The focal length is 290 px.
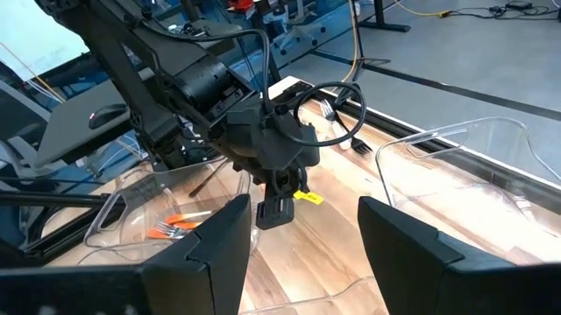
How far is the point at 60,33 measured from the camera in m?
2.51

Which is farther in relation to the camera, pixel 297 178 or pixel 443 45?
pixel 443 45

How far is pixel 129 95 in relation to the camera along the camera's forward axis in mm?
506

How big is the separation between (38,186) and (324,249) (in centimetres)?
236.0

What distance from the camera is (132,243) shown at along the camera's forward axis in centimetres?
53.7

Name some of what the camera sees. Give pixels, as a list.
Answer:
- yellow tag (300, 194)

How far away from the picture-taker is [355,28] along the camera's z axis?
8.367 feet

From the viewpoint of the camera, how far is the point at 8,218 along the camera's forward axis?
1.39 metres

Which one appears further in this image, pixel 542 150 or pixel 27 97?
pixel 27 97

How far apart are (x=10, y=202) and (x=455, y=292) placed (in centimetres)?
69.4

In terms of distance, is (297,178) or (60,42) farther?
(60,42)

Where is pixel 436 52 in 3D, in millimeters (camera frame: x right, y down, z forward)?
(1305, -915, 2449)

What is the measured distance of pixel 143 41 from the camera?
320mm

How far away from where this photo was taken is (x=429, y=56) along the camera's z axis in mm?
2423

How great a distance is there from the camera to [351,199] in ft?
1.50

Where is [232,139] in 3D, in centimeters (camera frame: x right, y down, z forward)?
(-5.8, -1.9, 30.8)

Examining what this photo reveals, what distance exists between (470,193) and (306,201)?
9.54 inches

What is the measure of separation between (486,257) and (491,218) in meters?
0.37
